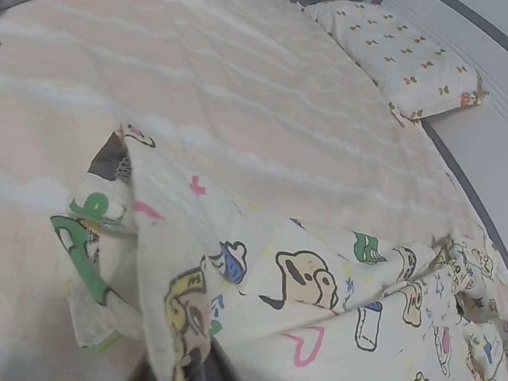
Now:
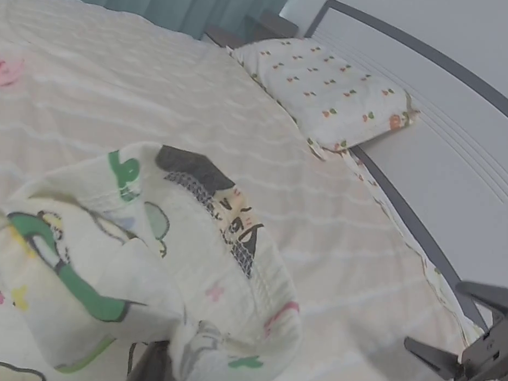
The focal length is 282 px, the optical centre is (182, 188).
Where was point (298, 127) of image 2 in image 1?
[379, 90]
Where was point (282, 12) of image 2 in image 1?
out of view
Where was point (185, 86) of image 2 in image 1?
[286, 32]
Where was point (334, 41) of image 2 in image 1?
[405, 12]
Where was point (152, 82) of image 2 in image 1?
[259, 23]
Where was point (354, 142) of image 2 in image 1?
[428, 113]
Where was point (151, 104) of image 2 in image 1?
[272, 43]
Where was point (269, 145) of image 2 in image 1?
[366, 102]
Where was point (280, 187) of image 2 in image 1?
[388, 142]
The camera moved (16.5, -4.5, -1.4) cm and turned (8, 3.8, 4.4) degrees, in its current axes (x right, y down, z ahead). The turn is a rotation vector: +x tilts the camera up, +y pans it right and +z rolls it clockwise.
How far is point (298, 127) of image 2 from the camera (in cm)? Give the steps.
Same point in image 1: (379, 90)
Lens distortion: too large to triangulate
Depth by eye ≈ 77.9 cm
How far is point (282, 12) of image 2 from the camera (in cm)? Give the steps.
Same point in image 1: out of view, so can't triangulate
Depth by eye ≈ 137.4 cm
